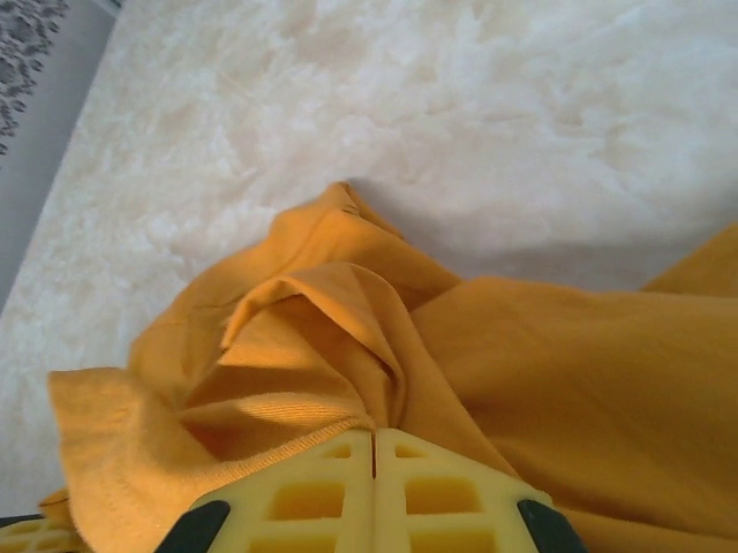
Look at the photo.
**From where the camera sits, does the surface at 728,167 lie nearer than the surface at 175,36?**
Yes.

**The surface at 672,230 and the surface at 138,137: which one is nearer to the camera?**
The surface at 672,230.

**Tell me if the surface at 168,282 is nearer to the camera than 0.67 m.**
Yes.

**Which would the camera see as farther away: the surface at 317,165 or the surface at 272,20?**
The surface at 272,20.

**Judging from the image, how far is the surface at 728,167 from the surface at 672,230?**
Around 0.031 m.

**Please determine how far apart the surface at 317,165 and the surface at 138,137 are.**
Around 0.252 m.

